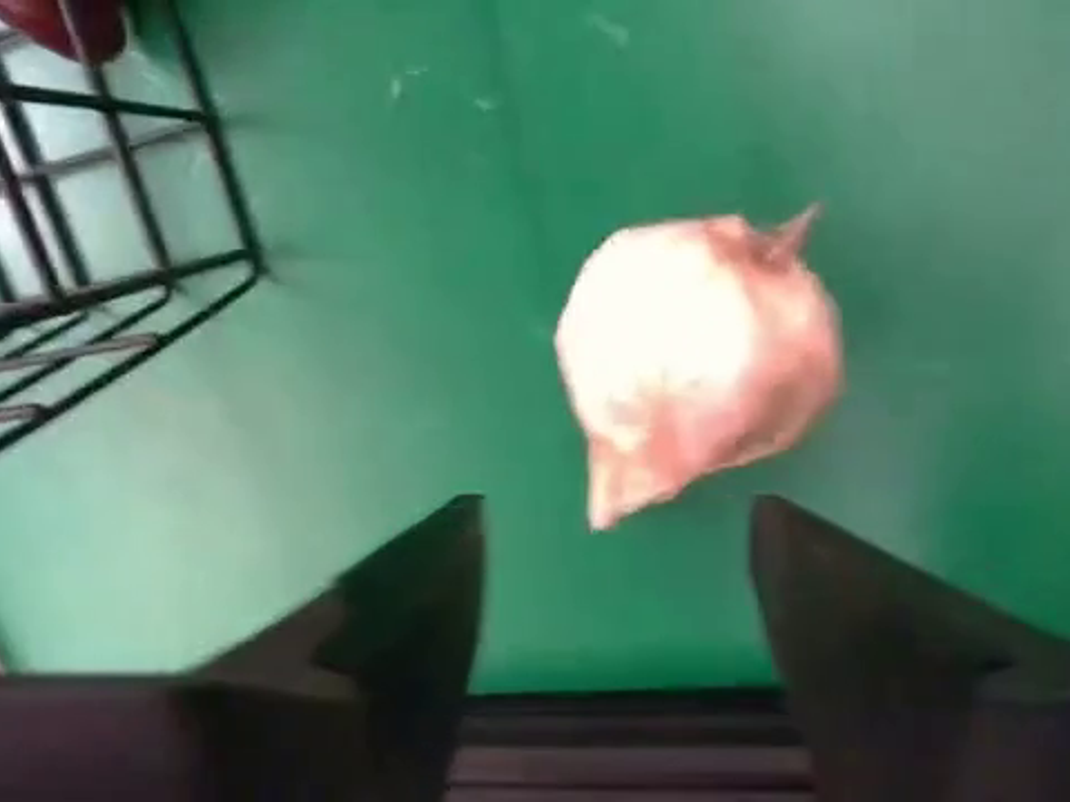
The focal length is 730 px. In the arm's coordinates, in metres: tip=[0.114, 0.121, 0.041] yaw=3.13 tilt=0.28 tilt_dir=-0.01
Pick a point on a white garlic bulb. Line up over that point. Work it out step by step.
White garlic bulb: pixel (703, 366)
Spot straight below the gripper: (672, 425)
Offset right in the picture ~ 0.010 m
Offset up in the picture ~ 0.026 m
Picture right, in the arm's axes = (cos(yaw), sin(yaw)) = (cos(3.13), sin(3.13)) = (-1.000, 0.012)
Picture up, in the arm's axes = (-sin(yaw), cos(yaw)) = (-0.012, -1.000)
Move = offset right * picture right + offset up * picture up = 0.010 * (-1.000, 0.012) + 0.026 * (-0.012, -1.000) = (-0.010, -0.026) m
New position = tip + move = (0.114, 0.121) + (-0.010, -0.026) = (0.104, 0.095) m
Length of the move = sqrt((-0.010)**2 + (-0.026)**2) = 0.028 m
Already lined up (within 0.02 m)? 0.028 >= 0.02, so no
